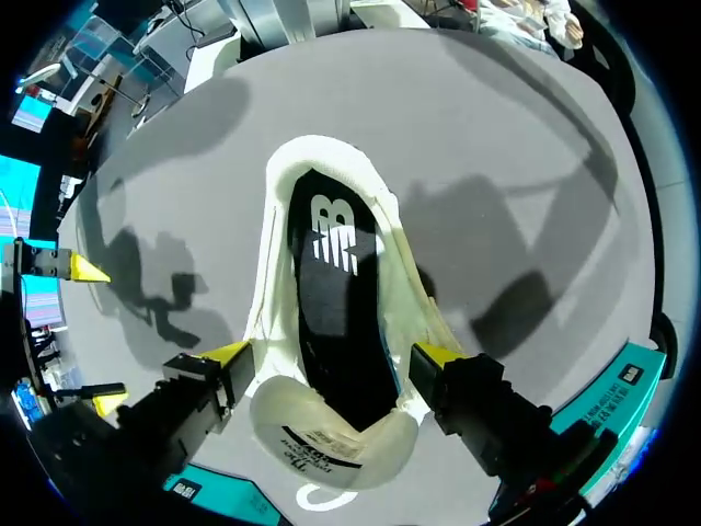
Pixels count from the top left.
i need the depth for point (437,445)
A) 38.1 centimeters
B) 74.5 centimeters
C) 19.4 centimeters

C

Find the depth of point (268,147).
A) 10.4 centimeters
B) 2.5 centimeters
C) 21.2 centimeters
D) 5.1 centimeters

C

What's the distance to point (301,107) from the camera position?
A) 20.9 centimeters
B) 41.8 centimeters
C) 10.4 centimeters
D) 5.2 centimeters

A

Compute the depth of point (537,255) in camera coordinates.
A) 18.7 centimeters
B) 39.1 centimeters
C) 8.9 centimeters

A

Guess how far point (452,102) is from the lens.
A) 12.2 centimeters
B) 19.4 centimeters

B

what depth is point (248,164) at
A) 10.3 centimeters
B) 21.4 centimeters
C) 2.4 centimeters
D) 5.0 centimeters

B

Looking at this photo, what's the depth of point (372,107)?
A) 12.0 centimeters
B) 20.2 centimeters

B

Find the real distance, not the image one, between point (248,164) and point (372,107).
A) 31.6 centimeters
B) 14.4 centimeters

B

